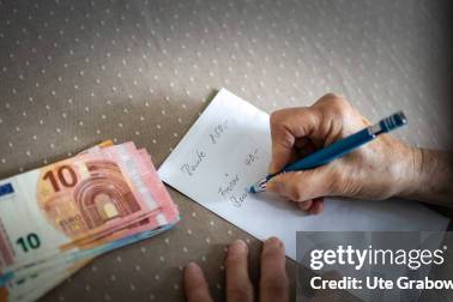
<question>I want to know how far pixel [142, 145] is from the camera.
(a) 45.0cm
(b) 85.0cm
(c) 160.5cm</question>
<answer>(a)</answer>
<question>Would you say the blue ballpoint pen at [338, 148] is behind the handwritten note at [247, 161], depth-wise, from the camera's view?
(a) Yes
(b) No</question>
<answer>(b)</answer>
<question>What's the distance from my viewpoint to pixel [125, 122]?
(a) 80.0cm
(b) 45.4cm</question>
<answer>(b)</answer>
<question>Pixel [199, 133] — depth?
(a) 27.9cm
(b) 46.5cm</question>
<answer>(b)</answer>
<question>Say the depth of pixel [236, 203].
(a) 45.0cm
(b) 25.7cm</question>
<answer>(a)</answer>
